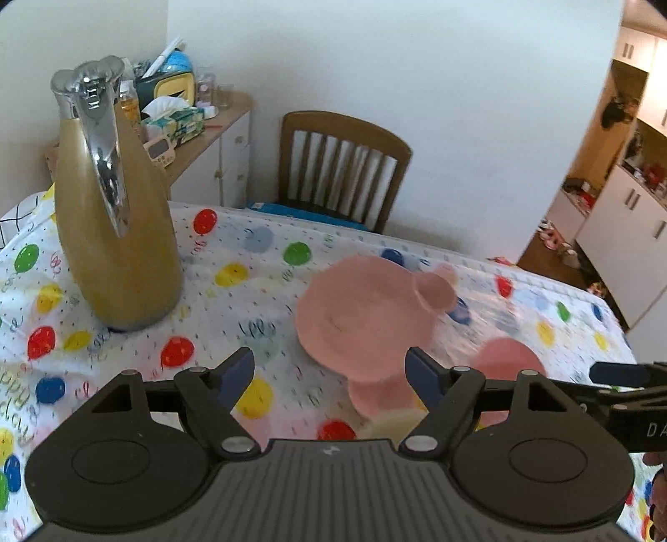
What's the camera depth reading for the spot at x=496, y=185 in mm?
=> Looks like 1106 mm.
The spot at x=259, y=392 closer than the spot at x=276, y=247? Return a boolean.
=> True
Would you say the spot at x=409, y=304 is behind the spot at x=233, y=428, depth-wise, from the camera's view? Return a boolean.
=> True
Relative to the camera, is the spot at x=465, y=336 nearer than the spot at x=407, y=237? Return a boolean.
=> True
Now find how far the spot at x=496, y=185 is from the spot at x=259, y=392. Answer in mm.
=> Estimated: 1208 mm.
